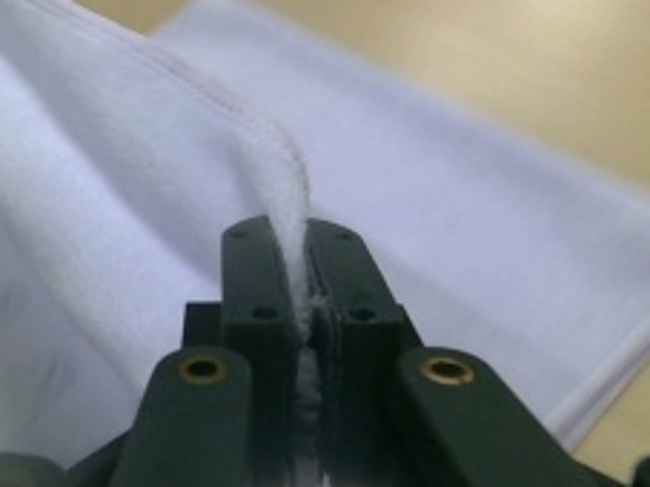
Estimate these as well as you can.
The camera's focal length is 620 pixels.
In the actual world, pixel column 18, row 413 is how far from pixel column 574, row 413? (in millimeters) Around 222 mm, point to point.
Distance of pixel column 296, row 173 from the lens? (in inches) Estimated at 4.8 in.
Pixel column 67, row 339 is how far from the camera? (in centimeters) Pixel column 67, row 339 sits about 27.3 cm away.
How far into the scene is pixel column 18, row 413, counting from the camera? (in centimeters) 24.8 cm, roughly.
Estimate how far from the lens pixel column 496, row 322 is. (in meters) 0.283 m, roughly.
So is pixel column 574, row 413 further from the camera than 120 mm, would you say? Yes
